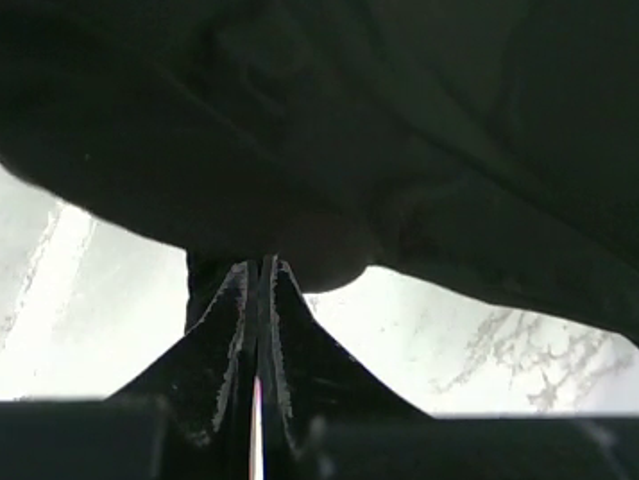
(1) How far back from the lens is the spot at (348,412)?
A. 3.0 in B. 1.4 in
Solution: A
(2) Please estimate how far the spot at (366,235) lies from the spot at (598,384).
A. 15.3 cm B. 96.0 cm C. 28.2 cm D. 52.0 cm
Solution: C
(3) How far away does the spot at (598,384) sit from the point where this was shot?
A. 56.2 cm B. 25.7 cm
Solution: A
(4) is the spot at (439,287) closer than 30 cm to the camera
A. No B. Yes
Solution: A
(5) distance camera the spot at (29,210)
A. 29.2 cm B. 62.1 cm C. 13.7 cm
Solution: A
